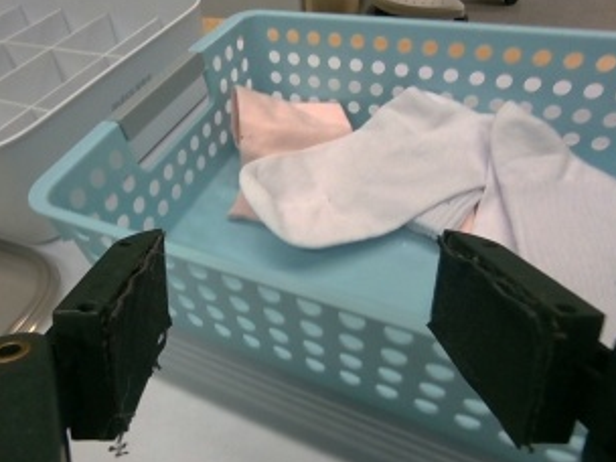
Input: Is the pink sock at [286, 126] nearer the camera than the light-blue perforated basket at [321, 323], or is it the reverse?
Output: the light-blue perforated basket
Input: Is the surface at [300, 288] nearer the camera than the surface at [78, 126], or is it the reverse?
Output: the surface at [300, 288]
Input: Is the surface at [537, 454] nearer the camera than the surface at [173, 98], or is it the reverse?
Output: the surface at [537, 454]
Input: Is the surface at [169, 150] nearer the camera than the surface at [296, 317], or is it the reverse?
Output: the surface at [296, 317]
